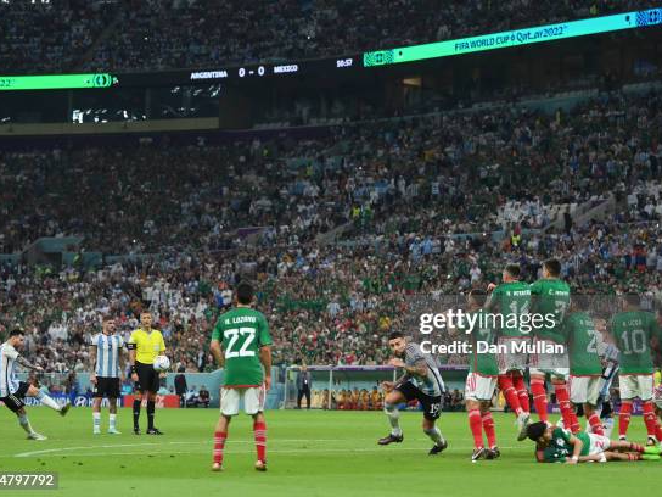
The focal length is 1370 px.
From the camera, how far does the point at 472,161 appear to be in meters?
63.7

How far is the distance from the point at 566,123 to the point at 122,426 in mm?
35799

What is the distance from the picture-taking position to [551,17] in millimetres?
62822

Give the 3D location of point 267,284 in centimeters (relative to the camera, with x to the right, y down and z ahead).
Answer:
(-274, 154, 5886)

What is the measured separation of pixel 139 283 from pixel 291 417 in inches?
1018

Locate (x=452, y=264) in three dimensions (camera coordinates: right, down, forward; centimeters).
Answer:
(469, 64, 5313)

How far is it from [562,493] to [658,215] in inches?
1502

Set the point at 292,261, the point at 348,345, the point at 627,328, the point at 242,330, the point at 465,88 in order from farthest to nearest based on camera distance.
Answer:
the point at 465,88, the point at 292,261, the point at 348,345, the point at 627,328, the point at 242,330

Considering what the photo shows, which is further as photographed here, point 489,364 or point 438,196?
point 438,196

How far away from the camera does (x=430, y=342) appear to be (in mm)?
46389

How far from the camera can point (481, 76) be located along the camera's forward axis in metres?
72.0

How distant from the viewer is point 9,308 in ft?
216

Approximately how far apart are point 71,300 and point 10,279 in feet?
21.9

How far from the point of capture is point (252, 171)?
247 feet

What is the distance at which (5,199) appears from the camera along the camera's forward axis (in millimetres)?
77974

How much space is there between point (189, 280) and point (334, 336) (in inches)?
484

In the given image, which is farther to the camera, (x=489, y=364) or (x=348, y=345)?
(x=348, y=345)

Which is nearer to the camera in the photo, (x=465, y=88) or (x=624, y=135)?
(x=624, y=135)

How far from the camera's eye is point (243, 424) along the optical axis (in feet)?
111

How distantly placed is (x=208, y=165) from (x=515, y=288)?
2297 inches

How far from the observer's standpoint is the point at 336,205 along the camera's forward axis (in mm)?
66750

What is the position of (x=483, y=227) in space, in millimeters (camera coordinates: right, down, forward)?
(6321, -881, 56811)

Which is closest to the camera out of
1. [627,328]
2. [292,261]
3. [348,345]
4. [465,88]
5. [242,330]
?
[242,330]
